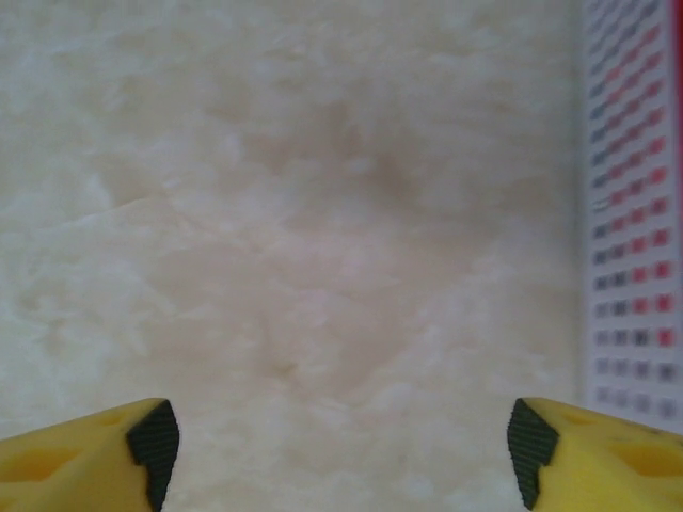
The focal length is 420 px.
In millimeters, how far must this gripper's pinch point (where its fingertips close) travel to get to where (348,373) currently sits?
148

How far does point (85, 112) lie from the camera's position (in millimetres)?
263

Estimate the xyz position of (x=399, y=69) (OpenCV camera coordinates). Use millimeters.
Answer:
(38, -125, 274)

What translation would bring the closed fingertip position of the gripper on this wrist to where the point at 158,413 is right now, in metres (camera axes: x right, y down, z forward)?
(-0.038, -0.004, -0.007)

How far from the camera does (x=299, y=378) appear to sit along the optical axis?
236 millimetres

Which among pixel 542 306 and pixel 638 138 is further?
pixel 542 306

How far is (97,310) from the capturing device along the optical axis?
0.787 ft

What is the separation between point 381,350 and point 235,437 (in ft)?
0.308

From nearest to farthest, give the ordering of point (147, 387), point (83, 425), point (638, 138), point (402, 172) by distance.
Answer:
point (83, 425) < point (638, 138) < point (147, 387) < point (402, 172)

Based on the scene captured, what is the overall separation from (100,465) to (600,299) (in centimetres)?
24.1

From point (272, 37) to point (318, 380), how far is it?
0.725ft

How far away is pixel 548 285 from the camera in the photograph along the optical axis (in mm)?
250

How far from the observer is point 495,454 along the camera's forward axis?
232 mm

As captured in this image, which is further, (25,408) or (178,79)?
(178,79)

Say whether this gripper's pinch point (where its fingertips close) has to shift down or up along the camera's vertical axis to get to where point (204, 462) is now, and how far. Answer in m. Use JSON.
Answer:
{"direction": "down", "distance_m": 0.074}

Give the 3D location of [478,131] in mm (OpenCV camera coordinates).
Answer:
(87, -82, 267)

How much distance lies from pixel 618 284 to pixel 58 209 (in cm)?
31.8

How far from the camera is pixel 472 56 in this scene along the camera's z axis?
0.277 m

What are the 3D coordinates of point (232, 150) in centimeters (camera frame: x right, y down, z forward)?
(-6.8, -6.8, 26.1)

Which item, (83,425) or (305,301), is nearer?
(83,425)

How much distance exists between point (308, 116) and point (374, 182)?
60mm

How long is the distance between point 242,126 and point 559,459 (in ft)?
0.808

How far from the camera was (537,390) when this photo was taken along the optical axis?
0.784 feet

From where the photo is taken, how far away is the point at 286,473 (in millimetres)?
227

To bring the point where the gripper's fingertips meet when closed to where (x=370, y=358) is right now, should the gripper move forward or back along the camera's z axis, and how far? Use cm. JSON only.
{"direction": "forward", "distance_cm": 14.6}

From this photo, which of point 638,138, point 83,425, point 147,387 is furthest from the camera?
point 147,387

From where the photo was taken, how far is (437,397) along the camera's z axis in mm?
237
